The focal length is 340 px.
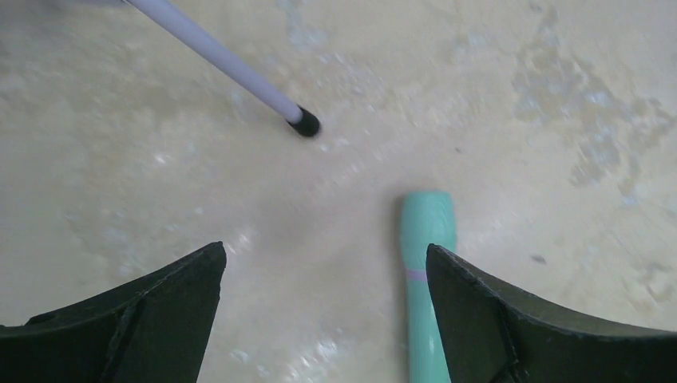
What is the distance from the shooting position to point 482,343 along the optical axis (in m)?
0.089

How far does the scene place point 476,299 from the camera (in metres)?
0.092

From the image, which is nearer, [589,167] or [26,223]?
[26,223]

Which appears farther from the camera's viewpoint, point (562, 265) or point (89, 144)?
point (562, 265)

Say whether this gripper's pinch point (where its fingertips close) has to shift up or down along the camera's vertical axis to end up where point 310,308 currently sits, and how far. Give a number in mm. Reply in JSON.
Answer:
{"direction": "down", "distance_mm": 71}

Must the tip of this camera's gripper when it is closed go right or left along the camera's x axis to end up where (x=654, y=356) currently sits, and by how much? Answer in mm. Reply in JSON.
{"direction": "right", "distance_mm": 48}

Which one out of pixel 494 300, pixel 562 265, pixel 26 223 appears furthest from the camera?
pixel 562 265

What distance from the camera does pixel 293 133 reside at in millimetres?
290

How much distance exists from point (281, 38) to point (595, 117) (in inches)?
11.91

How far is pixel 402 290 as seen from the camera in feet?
0.974

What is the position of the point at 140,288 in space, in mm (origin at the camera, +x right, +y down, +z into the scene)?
(-55, 26, 93)

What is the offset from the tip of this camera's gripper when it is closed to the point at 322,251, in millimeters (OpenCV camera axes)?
(-10, 24, 141)

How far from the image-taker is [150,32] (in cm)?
27.9

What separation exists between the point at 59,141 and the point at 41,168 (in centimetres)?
2.5

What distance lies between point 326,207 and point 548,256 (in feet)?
0.690

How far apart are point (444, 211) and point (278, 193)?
0.138 meters

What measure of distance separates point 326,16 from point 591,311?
14.30 inches

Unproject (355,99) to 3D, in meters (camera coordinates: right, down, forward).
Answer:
(0.010, -0.083, 0.298)

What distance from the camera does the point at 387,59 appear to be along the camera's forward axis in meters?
0.303

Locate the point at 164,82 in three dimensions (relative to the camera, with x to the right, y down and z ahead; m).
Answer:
(-0.147, -0.092, 0.279)

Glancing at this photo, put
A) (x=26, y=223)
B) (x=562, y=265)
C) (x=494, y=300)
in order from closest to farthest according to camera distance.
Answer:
1. (x=494, y=300)
2. (x=26, y=223)
3. (x=562, y=265)

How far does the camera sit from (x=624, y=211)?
0.326m

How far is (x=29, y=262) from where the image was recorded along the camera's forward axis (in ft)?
0.860

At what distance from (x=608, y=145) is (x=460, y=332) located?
324 millimetres

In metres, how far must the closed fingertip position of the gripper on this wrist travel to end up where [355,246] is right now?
0.147

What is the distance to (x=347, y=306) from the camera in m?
0.291
